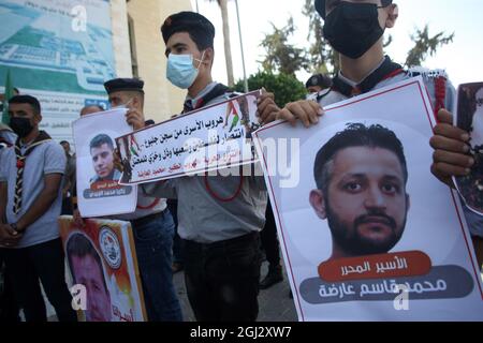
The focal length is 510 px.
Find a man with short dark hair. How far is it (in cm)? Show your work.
Pixel: (147, 218)
Endpoints: (123, 78), (164, 321)
Size in the image = √((164 − 123)² + (321 − 78)²) = 246 px
Physical size ≈ 106.4 cm
Distance = focal length × physical size ÷ size in the image = 510 × 106.4 ÷ 246 = 220.6 cm
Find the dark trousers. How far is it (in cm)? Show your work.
Pixel: (223, 279)
Endpoints: (220, 321), (227, 240)
Size in the image = √((227 − 220)² + (321 − 240)²) = 81 px
Physical size ≈ 27.2 cm
Distance = focal length × physical size ÷ size in the image = 510 × 27.2 ÷ 81 = 171.3 cm
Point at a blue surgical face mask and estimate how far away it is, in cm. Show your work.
Pixel: (183, 70)
Endpoints: (174, 85), (190, 55)
Size in the image = √((190 − 174)² + (85 − 55)²) = 34 px
Physical size ≈ 12.3 cm
Distance = focal length × physical size ÷ size in the image = 510 × 12.3 ÷ 34 = 184.5 cm
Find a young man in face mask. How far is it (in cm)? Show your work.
Pixel: (214, 196)
Endpoints: (190, 12), (231, 318)
Size in the image = √((231 − 190)² + (318 − 12)²) = 309 px
Physical size ≈ 105.4 cm
Distance = focal length × physical size ÷ size in the image = 510 × 105.4 ÷ 309 = 174.0 cm
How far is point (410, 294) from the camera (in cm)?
123.9
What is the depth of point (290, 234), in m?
1.361
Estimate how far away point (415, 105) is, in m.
1.242
